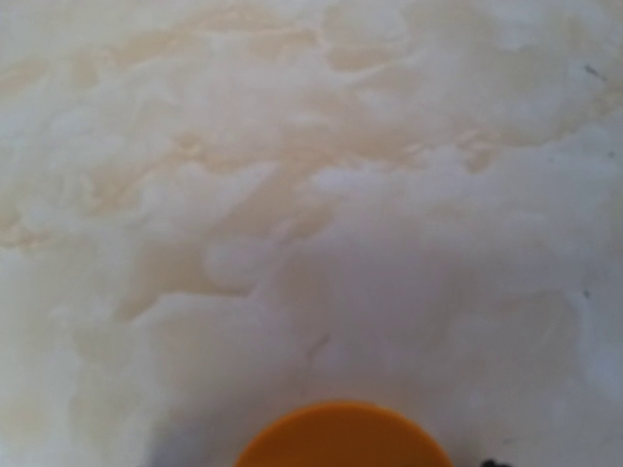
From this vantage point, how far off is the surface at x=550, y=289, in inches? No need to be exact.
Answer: 4 in
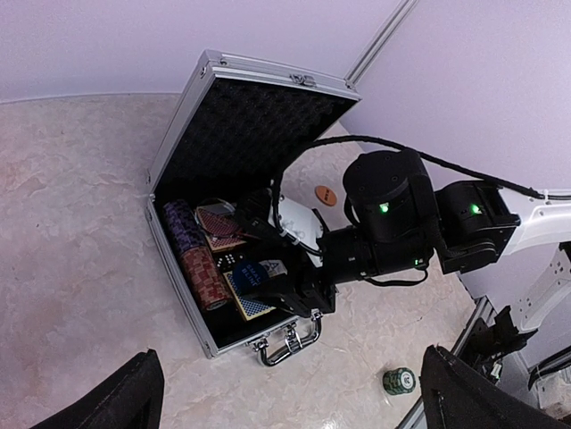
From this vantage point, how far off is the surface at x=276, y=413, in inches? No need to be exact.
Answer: 12 in
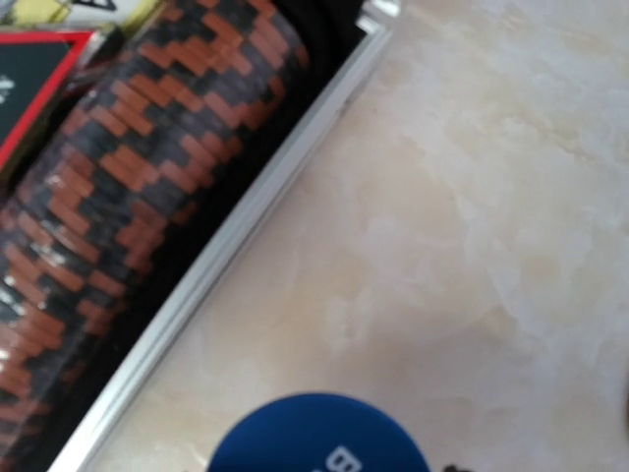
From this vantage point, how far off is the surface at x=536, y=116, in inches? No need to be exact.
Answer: 6 in
